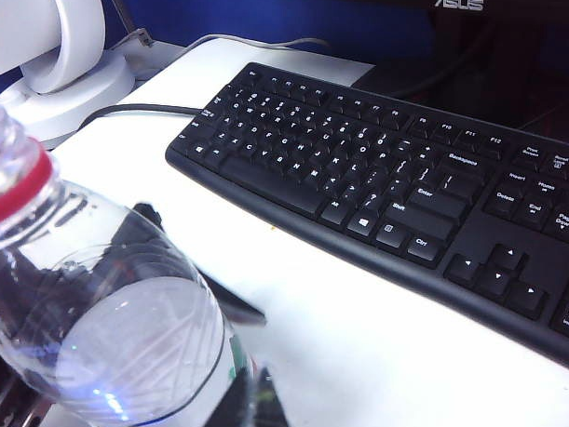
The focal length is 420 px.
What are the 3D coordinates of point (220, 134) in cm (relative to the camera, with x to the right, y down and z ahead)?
(-6.3, -7.8, 41.8)

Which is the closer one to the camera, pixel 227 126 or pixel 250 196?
pixel 250 196

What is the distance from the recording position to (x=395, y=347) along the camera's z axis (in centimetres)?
27.1

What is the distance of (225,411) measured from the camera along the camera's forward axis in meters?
0.082

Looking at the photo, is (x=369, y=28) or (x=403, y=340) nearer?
(x=403, y=340)

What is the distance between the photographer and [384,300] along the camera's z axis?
0.294 m

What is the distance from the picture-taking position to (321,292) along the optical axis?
308 mm

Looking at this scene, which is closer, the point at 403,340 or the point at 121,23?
the point at 403,340

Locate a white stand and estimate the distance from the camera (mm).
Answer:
(67, 72), 573 mm

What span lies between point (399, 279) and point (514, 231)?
0.081m

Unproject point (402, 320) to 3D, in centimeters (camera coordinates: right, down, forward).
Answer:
(7.9, 7.1, 28.2)

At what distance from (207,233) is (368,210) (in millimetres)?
141

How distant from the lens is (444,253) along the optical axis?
0.284m

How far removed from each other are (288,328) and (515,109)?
249mm

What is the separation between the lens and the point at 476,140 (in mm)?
324

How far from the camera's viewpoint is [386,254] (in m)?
0.299

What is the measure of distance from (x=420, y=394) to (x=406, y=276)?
0.246 feet

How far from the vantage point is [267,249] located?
34.3cm
